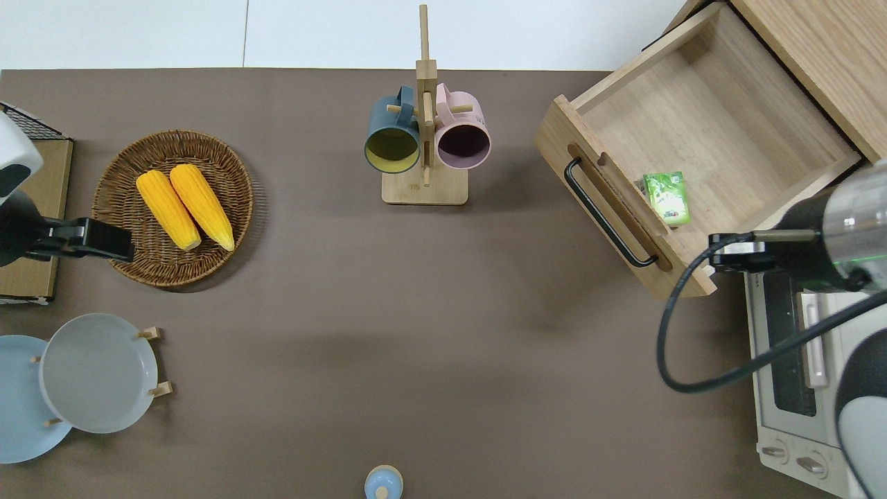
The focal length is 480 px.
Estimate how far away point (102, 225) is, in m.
0.449
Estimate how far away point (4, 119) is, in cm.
35.9
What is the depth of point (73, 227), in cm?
43.2
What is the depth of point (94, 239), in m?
0.439
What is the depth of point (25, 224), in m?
0.402
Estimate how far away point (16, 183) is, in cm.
36.0
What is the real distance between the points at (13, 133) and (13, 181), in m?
0.035
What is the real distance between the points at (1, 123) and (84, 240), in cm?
11.4
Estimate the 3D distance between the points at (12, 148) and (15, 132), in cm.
1.7
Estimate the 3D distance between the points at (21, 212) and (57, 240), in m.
0.041
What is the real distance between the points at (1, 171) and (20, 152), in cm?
1.8
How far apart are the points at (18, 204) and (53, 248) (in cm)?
6.1
